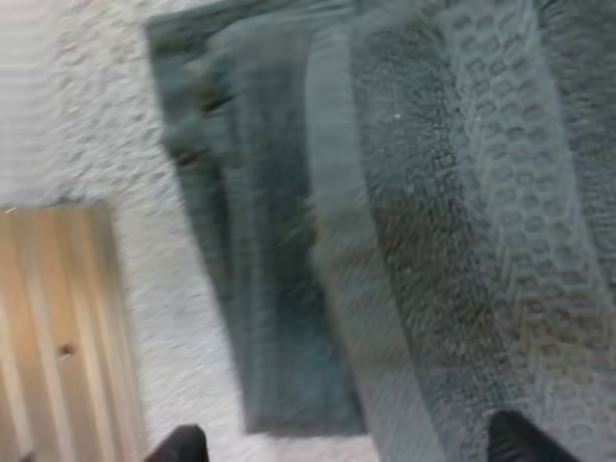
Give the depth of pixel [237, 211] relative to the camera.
It's about 15.8 centimetres away.

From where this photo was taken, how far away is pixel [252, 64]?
Roughly 15.0 centimetres from the viewpoint.

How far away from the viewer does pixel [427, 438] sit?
Around 15.8 centimetres.

